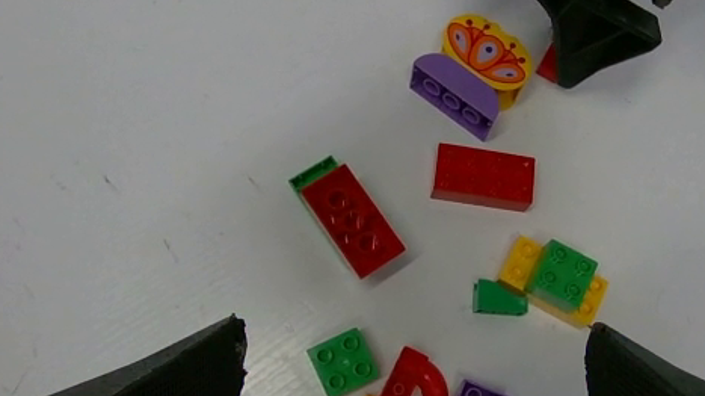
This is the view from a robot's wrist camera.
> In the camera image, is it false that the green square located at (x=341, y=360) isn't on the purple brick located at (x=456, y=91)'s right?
No
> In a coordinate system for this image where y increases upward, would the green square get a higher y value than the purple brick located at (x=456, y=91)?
No
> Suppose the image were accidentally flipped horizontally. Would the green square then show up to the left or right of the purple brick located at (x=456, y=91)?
Right
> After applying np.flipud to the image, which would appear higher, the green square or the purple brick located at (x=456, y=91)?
The green square
